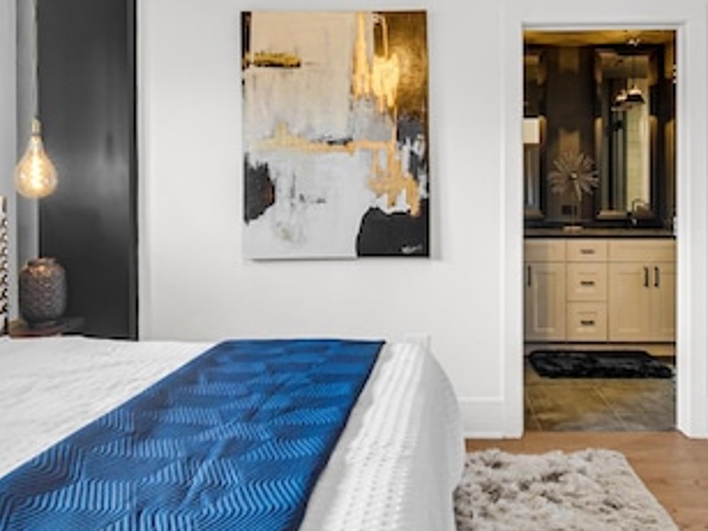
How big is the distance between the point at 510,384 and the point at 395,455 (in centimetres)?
240

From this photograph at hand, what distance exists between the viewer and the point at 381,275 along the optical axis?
12.9 ft

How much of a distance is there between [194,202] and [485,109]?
4.85 ft

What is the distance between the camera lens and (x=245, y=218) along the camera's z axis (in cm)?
394

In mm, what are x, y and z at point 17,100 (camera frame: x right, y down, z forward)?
(-1563, -782, 3896)

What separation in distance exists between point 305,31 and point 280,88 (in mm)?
303

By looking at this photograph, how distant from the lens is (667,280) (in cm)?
577

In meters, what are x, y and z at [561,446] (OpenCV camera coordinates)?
(0.97, 0.83, 3.74)

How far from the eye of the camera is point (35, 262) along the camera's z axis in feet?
11.6

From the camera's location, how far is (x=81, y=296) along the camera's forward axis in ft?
13.0

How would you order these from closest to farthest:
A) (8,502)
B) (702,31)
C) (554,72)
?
(8,502) → (702,31) → (554,72)

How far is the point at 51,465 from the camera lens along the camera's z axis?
5.01 ft

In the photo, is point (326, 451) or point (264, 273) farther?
point (264, 273)

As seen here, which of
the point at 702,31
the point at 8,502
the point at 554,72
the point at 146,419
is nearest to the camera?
the point at 8,502

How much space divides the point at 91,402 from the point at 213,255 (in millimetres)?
2035

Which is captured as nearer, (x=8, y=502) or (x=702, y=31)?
(x=8, y=502)

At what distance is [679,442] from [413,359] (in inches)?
77.7

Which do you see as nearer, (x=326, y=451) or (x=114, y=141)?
(x=326, y=451)

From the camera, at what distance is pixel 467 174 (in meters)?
3.83

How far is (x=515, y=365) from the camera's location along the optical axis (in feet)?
12.7

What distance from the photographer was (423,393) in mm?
2091

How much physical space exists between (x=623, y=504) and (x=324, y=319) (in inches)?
65.3

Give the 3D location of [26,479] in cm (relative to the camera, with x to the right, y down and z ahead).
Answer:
(-54, 35, 146)
